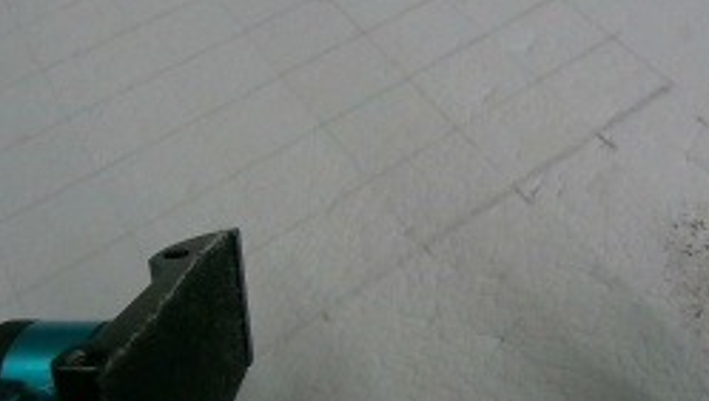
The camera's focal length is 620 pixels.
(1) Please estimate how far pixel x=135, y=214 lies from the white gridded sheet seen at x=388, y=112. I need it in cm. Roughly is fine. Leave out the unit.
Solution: 6
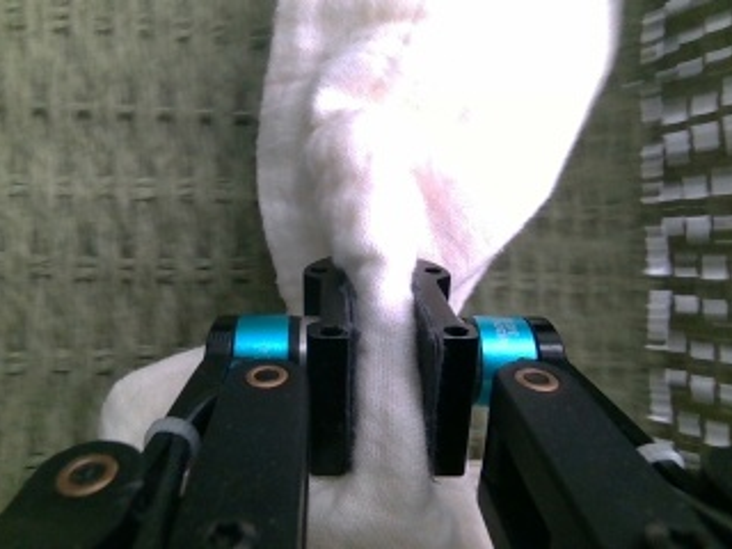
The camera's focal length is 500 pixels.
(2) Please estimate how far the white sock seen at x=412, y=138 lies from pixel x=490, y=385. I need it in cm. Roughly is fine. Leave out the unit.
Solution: 7
